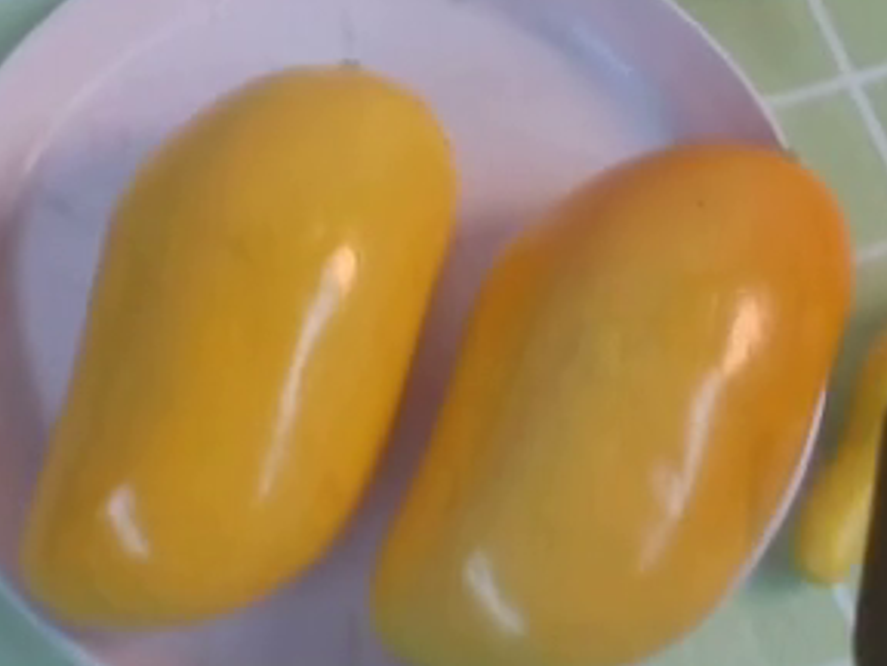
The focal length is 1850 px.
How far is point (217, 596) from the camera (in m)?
0.342
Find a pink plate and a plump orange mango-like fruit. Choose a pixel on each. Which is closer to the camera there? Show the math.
Pink plate: at (555, 66), depth: about 42.2 cm
Plump orange mango-like fruit: at (657, 328), depth: about 33.3 cm
Compare the depths: 33.3 < 42.2
Closer to the camera: plump orange mango-like fruit
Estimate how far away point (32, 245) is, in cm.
40.9
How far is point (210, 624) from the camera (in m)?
0.370
